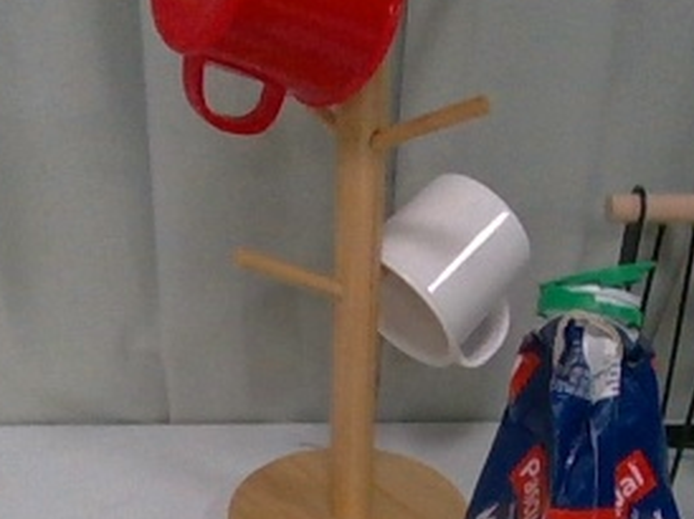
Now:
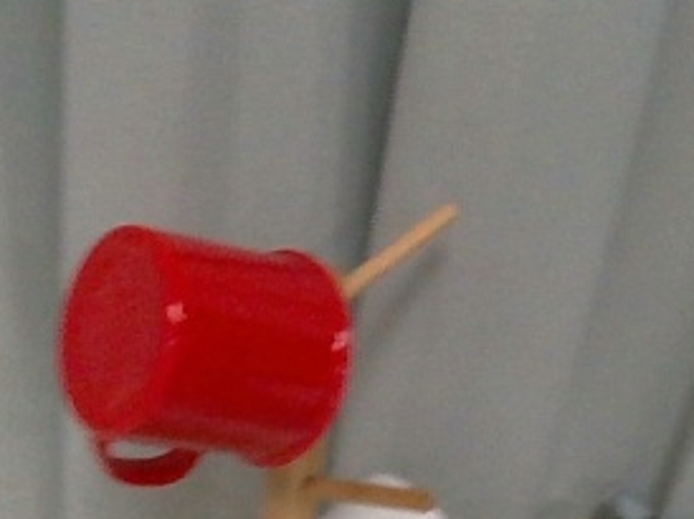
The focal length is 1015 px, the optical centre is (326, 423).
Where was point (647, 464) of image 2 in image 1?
[688, 161]
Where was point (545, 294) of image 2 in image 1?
out of view
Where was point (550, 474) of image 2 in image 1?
[598, 177]
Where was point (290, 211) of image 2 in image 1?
out of view
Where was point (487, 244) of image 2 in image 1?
out of view
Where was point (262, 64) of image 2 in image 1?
out of view
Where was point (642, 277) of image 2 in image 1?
out of view
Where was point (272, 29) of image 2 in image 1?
out of view
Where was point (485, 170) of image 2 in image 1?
out of view
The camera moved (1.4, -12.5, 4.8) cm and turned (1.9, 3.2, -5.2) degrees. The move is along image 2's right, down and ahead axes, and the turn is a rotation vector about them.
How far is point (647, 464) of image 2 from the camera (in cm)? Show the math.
Match in image 1: (688, 161)
Lens distortion: small
Without the rotation = (688, 161) rotated by (-1.9, -3.2, 5.2) degrees = (643, 231)
Parallax in y = 231 − 464 = -233 px
Pixels from centre = 231 − 423 = -192 px
Depth = (focal length × move down − pixels from centre × move ahead) / parallax = (1015 × (-12.5) − (-192) × 4.8) / (-233) = (-12687.5 − (-921.6)) / (-233) = -11765.9 / (-233) = 50.5 cm
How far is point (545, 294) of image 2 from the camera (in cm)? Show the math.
Match in image 1: out of view, so can't triangulate
Estimated depth ≈ 42.7 cm
